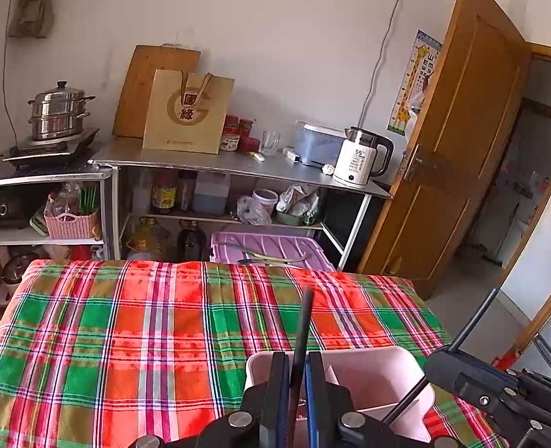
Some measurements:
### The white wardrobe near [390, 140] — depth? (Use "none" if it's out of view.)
none

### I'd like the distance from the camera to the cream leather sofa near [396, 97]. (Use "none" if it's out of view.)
none

